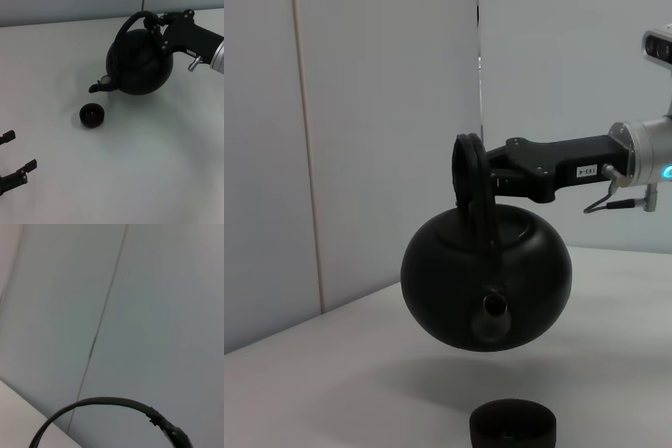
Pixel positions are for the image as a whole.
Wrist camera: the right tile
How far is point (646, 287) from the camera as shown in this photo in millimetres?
678

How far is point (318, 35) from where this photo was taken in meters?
0.63

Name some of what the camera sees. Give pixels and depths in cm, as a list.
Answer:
- teapot (486, 276): 36.7 cm
- teacup (513, 425): 35.1 cm

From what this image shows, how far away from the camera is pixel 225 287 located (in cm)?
55.0

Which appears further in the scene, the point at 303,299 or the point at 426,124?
the point at 426,124

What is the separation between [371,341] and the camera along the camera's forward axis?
55.6cm

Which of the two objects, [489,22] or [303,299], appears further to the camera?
[489,22]

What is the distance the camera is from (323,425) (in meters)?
0.40

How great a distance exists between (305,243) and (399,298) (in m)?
0.14

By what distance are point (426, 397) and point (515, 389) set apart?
0.07m

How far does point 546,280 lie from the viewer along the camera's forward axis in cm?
37.7

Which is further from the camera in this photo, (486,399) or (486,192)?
(486,399)

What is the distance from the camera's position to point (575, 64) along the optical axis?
0.85 metres

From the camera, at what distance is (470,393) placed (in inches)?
17.08

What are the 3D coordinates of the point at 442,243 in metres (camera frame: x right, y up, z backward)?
(-0.003, -0.013, -0.384)

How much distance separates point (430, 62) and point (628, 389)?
546 mm

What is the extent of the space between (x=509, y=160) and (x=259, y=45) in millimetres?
290

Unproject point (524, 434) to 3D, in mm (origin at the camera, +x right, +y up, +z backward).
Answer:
(46, -128, -348)
